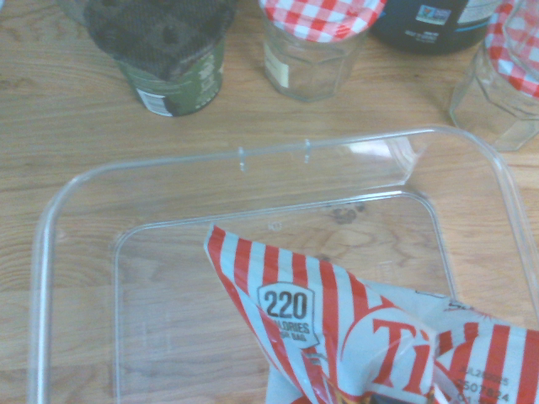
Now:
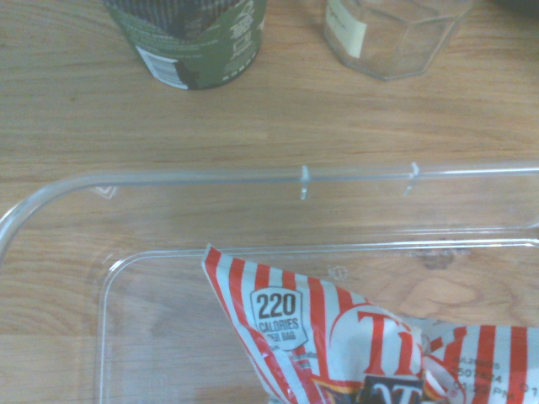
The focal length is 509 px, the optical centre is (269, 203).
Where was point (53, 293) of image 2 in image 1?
[82, 257]
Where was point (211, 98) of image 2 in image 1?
[187, 121]
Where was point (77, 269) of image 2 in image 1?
[98, 241]
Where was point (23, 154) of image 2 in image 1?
[58, 167]
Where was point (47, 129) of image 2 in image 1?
[74, 149]
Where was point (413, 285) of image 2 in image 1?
[331, 238]
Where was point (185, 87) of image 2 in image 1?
[170, 114]
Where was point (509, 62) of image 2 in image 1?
[395, 84]
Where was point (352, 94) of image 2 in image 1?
[285, 112]
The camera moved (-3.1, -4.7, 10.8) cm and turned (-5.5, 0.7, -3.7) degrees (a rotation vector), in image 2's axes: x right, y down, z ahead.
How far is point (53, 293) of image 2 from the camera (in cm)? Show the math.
Same point in image 1: (82, 257)
Lens distortion: small
Corrected for the turn = (82, 257) rotated by (5.5, -0.7, 3.7) degrees = (74, 196)
Shift in y = 196 − 293 = -97 px
Pixels from centre = 196 − 203 = -7 px
Depth = (focal length × move down − pixels from centre × move ahead) ÷ shift = (509 × (-4.7) − (-7) × 10.8) ÷ (-97) = (-2392.3 − (-75.6)) ÷ (-97) = -2316.7 ÷ (-97) = 23.9 cm
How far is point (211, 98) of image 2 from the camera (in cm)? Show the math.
Same point in image 1: (187, 121)
Lens distortion: small
Corrected for the turn = (187, 121) rotated by (5.5, -0.7, 3.7) degrees = (186, 64)
Shift in y = 64 − 98 = -34 px
Pixels from centre = 64 − 203 = -139 px
Depth = (focal length × move down − pixels from centre × move ahead) ÷ shift = (509 × (-4.7) − (-139) × 10.8) ÷ (-34) = (-2392.3 − (-1501.2)) ÷ (-34) = -891.1 ÷ (-34) = 26.2 cm
